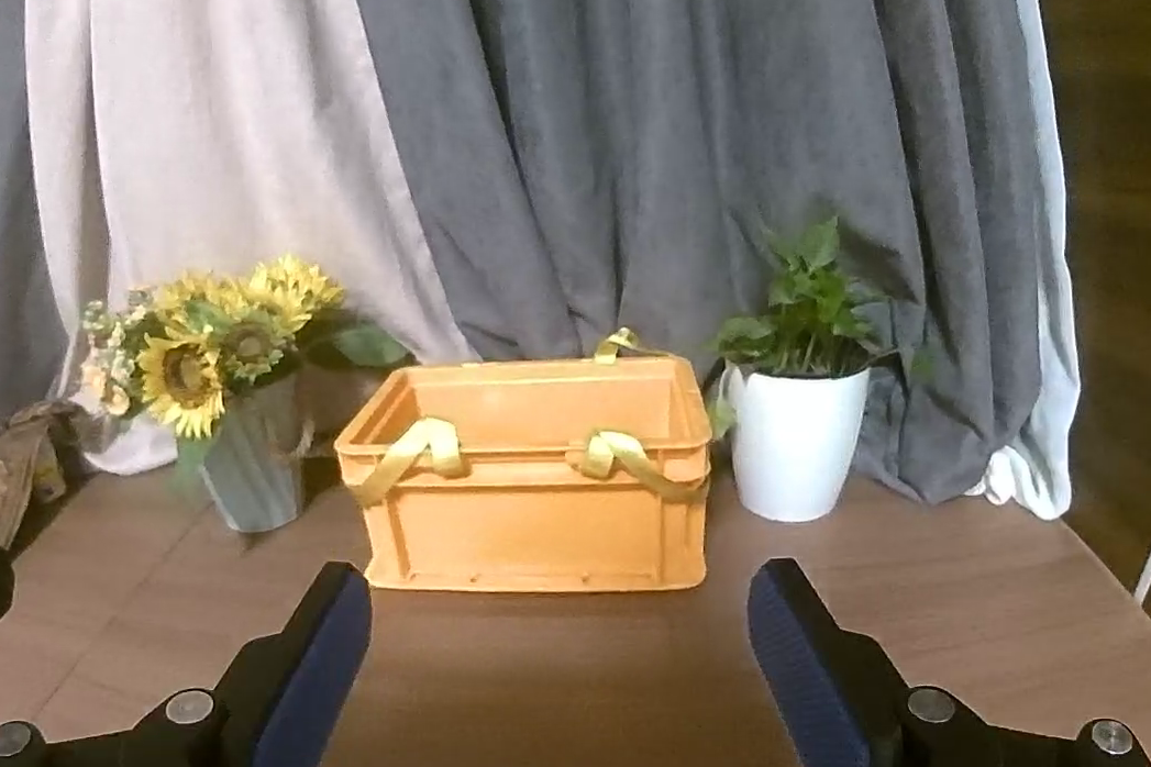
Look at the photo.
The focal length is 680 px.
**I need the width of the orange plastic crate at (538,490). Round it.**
Somewhere near 29 centimetres.

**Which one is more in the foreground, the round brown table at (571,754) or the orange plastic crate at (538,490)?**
Going with the round brown table.

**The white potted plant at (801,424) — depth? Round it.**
It's 57 centimetres away.

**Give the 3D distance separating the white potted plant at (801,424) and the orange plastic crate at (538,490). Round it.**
Best guess: 24 centimetres.

